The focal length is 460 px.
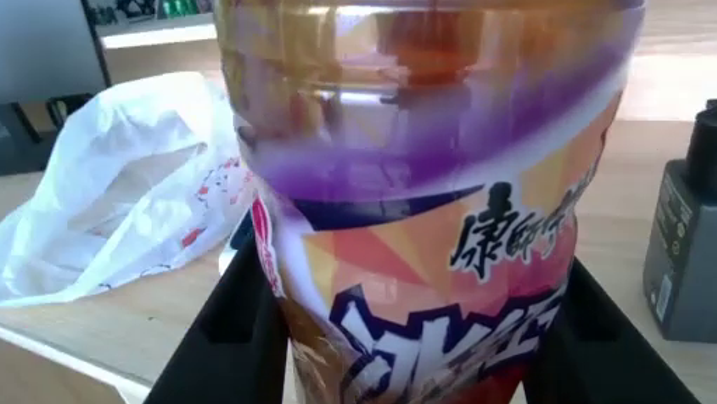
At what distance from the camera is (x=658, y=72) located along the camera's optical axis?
1.718ft

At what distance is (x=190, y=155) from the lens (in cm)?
66.1

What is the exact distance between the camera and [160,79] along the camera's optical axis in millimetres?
607

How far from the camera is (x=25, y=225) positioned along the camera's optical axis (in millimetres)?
503

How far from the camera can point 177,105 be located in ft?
2.05

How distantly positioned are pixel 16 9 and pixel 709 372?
3.484 ft

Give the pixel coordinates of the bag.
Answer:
[112,209]

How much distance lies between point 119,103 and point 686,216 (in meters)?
0.66

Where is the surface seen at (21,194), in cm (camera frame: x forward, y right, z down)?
(73.6, -54.1, -1.2)

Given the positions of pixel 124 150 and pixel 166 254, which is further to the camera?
pixel 124 150

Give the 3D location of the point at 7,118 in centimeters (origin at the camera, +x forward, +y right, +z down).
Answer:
(89.2, -67.9, -16.1)

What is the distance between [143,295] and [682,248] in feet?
1.40

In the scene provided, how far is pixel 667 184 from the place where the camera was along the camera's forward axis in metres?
0.28

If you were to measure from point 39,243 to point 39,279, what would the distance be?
0.215 feet

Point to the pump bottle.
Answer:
[709,236]

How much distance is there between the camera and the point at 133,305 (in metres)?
0.41

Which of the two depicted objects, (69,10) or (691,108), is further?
(69,10)

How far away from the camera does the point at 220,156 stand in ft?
1.59

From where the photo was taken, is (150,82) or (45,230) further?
(150,82)
